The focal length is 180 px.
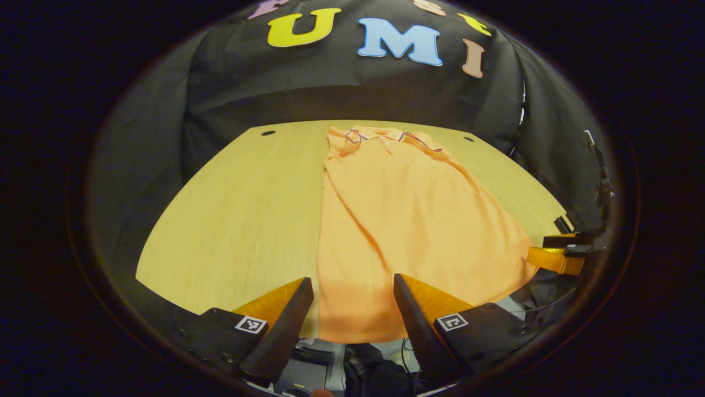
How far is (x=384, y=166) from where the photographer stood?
0.383 metres

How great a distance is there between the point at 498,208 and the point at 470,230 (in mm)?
112

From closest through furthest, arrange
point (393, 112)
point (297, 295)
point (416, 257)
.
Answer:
point (297, 295) → point (416, 257) → point (393, 112)

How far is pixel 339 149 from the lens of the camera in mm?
415

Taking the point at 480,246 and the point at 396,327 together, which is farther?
the point at 480,246

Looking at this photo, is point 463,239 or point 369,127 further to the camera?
point 369,127

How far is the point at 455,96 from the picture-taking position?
0.602 m

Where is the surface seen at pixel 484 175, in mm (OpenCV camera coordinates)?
(373, -93, 393)

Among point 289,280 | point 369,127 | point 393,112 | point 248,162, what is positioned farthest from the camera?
point 393,112

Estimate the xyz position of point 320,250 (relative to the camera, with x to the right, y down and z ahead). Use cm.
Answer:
(-4.0, 6.4, 20.8)

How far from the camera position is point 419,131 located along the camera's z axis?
0.647 meters

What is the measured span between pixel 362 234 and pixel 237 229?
0.619 feet

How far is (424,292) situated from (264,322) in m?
0.108

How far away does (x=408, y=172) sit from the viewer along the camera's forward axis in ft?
1.175

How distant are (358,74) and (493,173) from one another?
0.674 m

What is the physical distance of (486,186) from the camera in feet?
1.138

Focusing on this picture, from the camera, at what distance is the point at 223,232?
0.216 metres

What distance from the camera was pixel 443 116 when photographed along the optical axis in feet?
2.286

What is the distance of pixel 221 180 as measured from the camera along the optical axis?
327 mm

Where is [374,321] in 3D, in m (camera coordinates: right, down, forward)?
(0.022, 0.133, 0.139)

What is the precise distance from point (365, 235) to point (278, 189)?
0.617 feet

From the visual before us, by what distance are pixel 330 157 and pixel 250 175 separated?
19.3cm

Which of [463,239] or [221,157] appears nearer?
[463,239]
